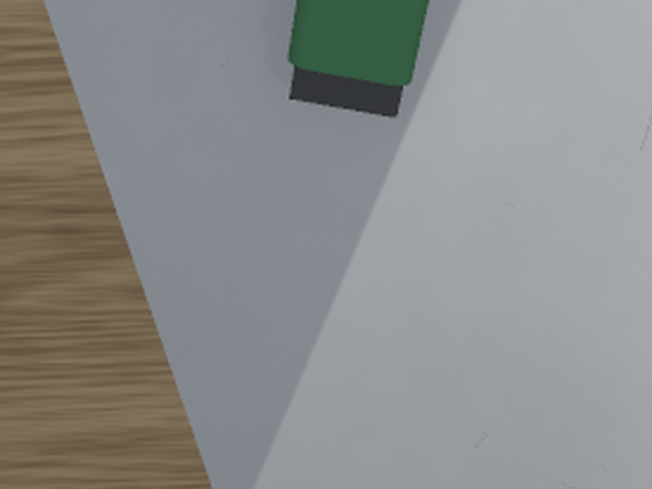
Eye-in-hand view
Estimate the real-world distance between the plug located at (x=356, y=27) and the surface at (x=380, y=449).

6.4 inches.

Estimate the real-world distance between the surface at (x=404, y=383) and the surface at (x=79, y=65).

6.0 inches.

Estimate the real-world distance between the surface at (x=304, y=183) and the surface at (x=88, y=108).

2.7 inches.

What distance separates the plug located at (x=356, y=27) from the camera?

11.3 inches.

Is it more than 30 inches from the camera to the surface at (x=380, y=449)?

No.

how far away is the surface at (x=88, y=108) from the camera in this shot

12.3 inches.

